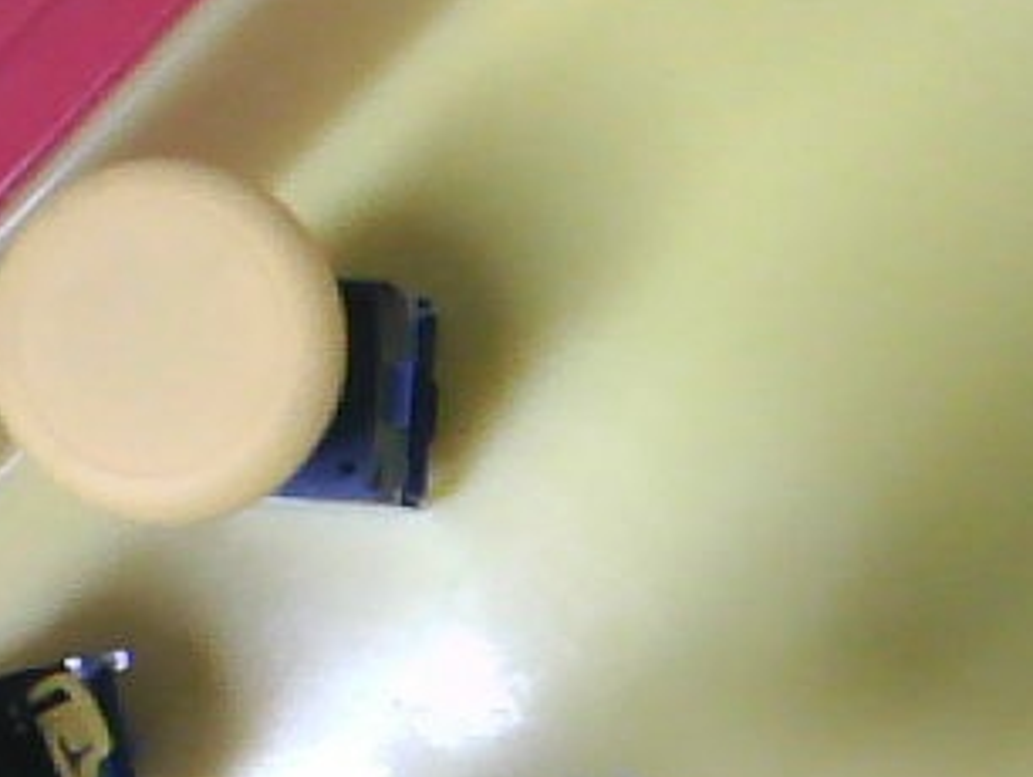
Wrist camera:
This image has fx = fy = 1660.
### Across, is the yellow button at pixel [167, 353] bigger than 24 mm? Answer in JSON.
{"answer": true}

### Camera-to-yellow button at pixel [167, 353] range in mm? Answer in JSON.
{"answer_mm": 174}

